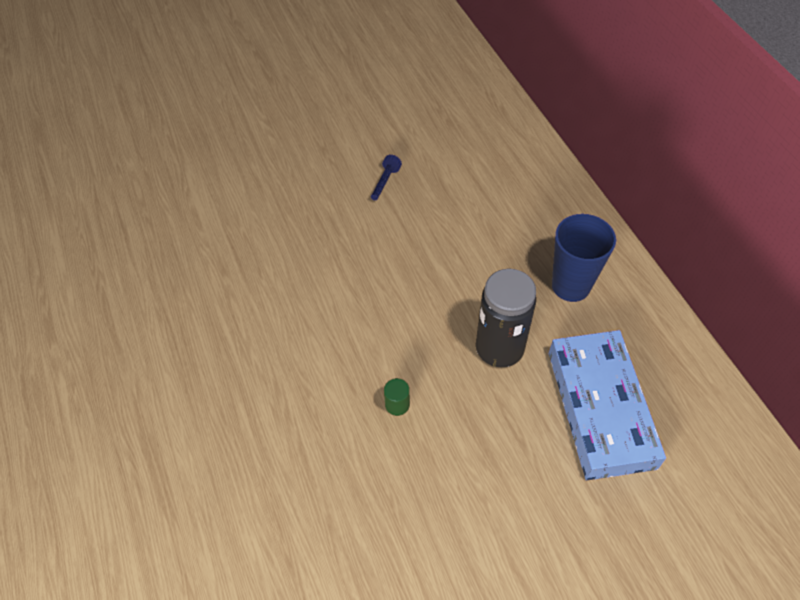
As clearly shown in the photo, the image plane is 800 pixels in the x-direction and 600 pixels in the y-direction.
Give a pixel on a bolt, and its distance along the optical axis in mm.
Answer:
[389,167], 1151 mm

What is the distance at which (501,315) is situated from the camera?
878 mm

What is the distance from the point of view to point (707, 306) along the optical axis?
1.438m

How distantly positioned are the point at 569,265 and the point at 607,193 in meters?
0.750

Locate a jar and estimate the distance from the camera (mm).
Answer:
[505,317], 877 mm

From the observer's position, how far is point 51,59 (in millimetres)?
1335

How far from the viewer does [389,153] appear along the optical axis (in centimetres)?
119.3

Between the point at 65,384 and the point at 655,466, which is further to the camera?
the point at 65,384

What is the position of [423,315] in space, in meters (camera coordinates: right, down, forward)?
(0.032, 0.021, 1.025)

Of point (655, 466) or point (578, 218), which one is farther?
point (578, 218)

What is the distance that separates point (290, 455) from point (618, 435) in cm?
39.1

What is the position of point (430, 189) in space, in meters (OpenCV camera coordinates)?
(0.046, -0.168, 1.150)

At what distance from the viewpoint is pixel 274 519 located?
875 mm

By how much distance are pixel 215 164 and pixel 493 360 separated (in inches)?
21.62

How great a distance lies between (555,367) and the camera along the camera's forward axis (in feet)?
3.156

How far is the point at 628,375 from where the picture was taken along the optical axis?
3.038ft

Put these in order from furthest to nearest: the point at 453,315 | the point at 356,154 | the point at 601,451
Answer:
the point at 356,154
the point at 453,315
the point at 601,451

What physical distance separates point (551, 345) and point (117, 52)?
93.3 cm

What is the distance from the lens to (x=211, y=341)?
1.009 m
